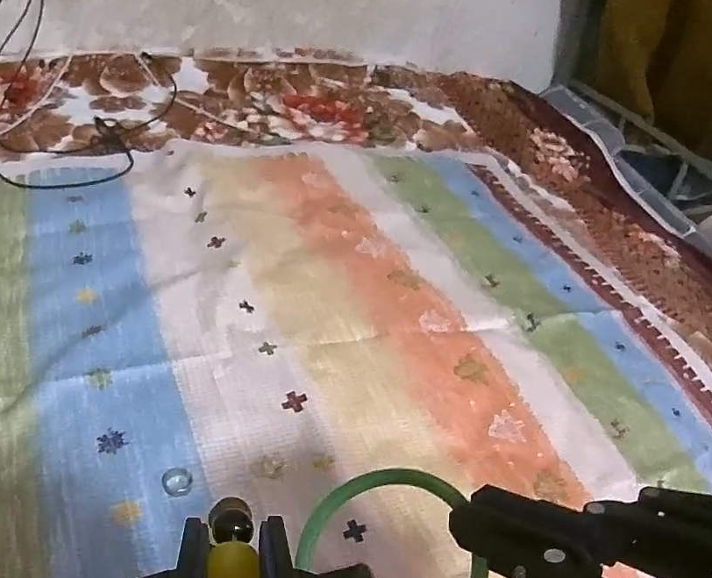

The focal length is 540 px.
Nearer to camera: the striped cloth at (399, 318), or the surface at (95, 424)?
The surface at (95, 424).
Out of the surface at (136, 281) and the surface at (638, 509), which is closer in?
The surface at (638, 509).
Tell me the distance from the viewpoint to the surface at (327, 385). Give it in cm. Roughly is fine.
44 cm.
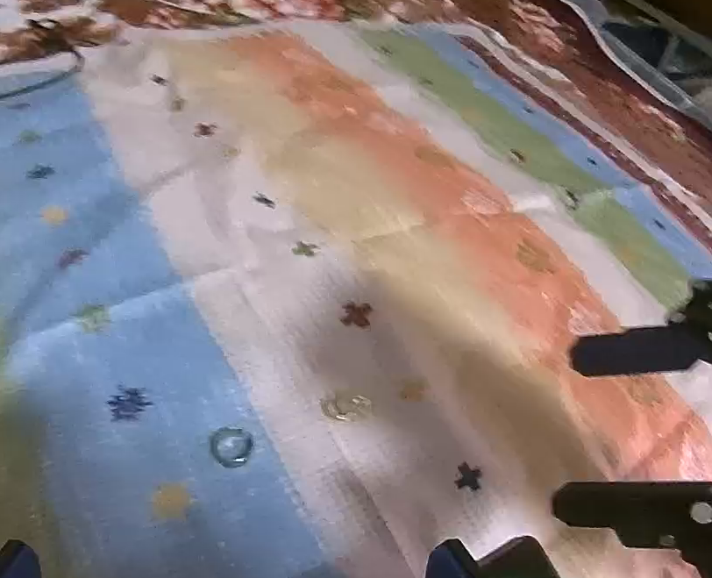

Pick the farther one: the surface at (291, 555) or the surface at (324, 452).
The surface at (324, 452).
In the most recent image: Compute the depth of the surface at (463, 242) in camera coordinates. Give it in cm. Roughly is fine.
42 cm.
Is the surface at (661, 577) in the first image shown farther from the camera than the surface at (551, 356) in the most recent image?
No.
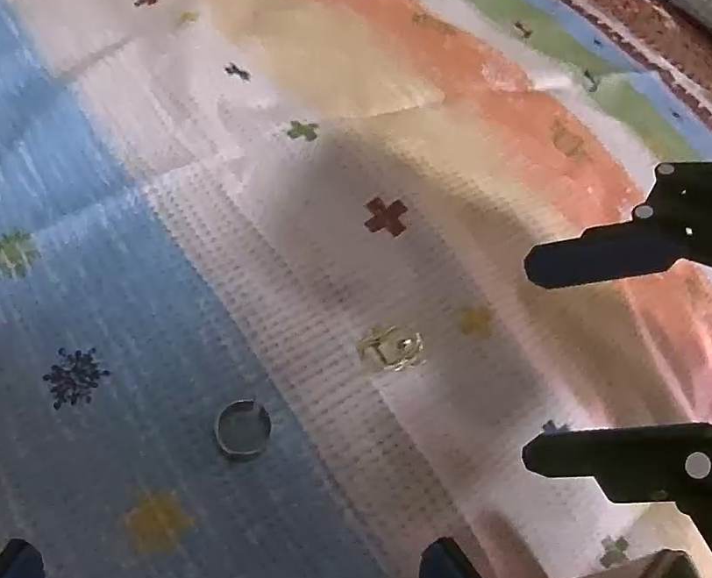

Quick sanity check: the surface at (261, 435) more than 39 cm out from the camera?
No.
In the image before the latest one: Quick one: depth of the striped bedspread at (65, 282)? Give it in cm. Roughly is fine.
29 cm.
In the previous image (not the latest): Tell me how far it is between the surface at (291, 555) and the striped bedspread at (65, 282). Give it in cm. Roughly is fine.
21 cm.
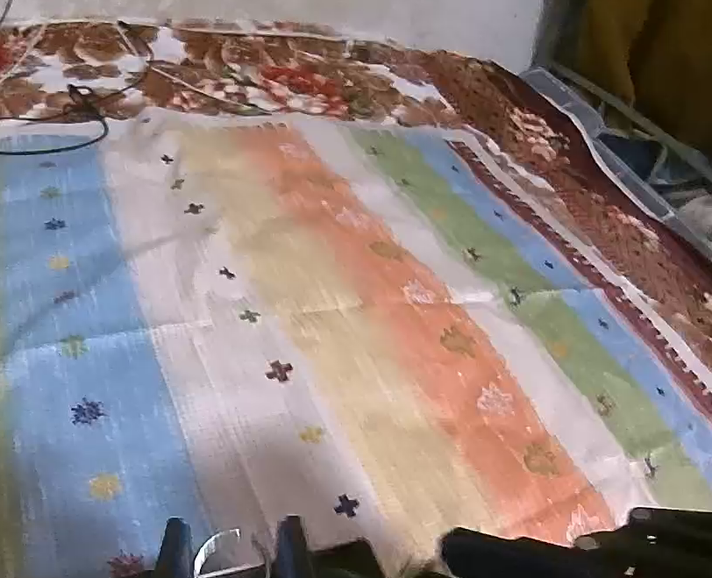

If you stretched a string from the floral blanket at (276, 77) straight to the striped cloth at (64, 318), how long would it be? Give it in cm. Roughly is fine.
65 cm.
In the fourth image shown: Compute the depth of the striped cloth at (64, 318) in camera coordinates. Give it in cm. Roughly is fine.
37 cm.
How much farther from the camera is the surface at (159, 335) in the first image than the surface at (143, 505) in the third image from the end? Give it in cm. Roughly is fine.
21 cm.
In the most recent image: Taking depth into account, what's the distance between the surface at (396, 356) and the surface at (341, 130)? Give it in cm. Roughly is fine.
49 cm.
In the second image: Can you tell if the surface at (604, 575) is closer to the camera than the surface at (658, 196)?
Yes.
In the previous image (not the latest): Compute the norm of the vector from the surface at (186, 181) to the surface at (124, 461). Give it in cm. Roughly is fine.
12 cm.
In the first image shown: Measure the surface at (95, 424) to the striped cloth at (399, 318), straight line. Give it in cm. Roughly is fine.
31 cm.
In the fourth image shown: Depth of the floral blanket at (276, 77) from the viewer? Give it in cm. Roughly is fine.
88 cm.
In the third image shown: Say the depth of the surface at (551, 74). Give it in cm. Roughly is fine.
41 cm.
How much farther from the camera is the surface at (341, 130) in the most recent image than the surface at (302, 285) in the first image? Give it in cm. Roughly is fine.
29 cm.
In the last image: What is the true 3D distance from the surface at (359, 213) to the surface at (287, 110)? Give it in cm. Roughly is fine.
30 cm.
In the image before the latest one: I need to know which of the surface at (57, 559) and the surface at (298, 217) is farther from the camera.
The surface at (298, 217).
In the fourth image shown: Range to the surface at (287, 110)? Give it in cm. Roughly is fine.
84 cm.
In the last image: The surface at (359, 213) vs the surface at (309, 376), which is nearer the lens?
The surface at (309, 376).
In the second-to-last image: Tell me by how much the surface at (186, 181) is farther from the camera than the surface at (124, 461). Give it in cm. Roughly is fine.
7 cm.
